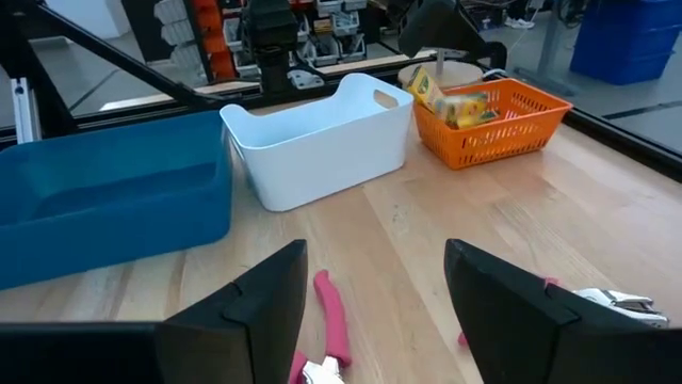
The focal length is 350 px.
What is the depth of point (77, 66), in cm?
372.9
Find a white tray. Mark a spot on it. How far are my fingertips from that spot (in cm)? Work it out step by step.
Where the fingertips would meet: pixel (376, 251), depth ≈ 10.9 cm
White tray: pixel (325, 144), depth ≈ 33.7 cm
Ahead = object depth − fingertip depth = 33.7 − 10.9 = 22.8 cm
Right of the fingertips ≈ -2.8 cm
Down from the fingertips ≈ -6.6 cm
Total distance = √(ahead² + right² + down²) = √(22.8² + (-2.8)² + (-6.6)²) = 23.9 cm
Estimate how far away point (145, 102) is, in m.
0.63
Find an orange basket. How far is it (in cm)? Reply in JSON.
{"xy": [517, 133], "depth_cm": 38.4}
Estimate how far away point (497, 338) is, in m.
0.08
